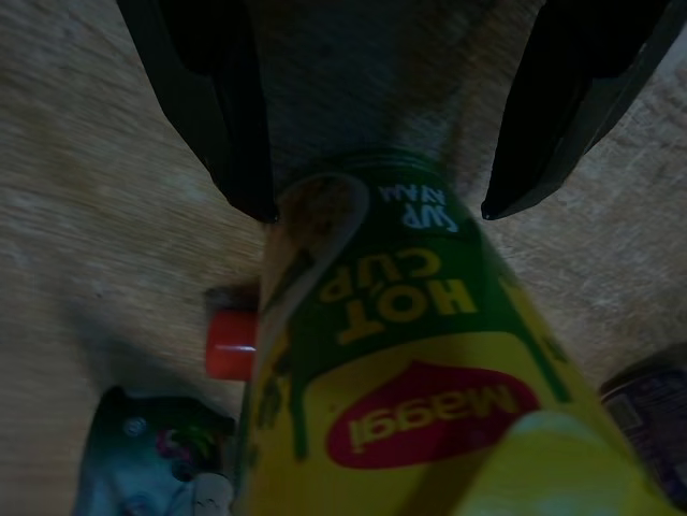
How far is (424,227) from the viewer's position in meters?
0.092

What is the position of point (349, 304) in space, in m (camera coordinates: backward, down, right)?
(-0.078, 0.007, 0.001)

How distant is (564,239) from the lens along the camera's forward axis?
0.591 feet

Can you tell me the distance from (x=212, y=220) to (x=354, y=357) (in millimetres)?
91

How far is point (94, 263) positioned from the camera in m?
0.149

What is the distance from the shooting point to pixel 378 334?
7.2 cm

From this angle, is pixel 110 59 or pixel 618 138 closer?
pixel 110 59

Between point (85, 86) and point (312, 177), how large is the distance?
62 millimetres

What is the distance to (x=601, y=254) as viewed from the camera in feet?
0.632

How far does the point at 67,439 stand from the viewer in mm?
243

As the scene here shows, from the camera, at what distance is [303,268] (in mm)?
93

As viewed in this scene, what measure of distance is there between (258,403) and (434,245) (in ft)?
0.152

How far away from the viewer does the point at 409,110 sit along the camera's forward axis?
124 millimetres

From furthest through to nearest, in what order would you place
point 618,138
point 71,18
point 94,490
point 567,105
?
point 94,490, point 618,138, point 71,18, point 567,105

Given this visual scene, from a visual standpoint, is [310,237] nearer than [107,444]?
Yes

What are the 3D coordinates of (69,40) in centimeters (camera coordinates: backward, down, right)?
(-9.7, -5.2, -6.4)

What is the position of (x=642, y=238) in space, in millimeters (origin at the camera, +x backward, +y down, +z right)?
(-188, -13, 133)

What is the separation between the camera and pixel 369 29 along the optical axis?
106mm

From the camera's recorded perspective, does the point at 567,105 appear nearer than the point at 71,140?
Yes

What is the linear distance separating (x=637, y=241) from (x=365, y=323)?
173mm

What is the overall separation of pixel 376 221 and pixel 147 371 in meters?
0.163

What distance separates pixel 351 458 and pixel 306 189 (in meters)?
0.079

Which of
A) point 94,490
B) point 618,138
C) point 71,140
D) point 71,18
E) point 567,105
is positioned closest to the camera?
point 567,105
